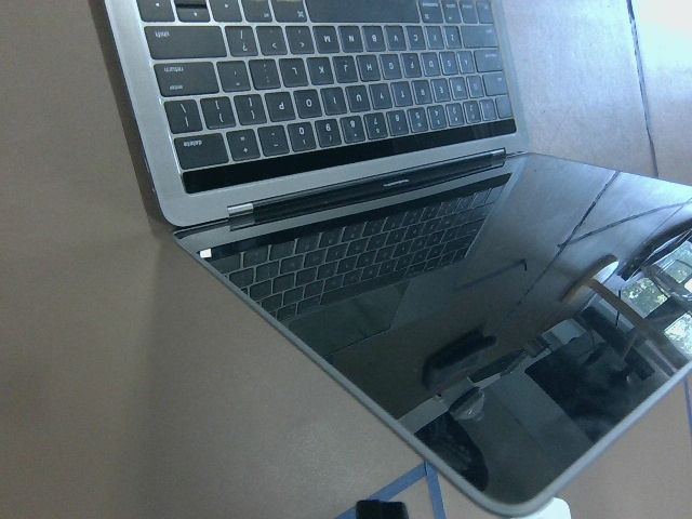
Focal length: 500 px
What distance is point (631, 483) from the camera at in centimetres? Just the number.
51.4

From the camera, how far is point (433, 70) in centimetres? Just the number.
36.2

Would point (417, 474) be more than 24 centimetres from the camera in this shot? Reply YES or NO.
YES

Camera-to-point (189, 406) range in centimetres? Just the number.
26.4

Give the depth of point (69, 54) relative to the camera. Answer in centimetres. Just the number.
23.8

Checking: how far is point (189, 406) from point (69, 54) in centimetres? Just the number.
18.3

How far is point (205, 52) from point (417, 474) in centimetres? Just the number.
30.0

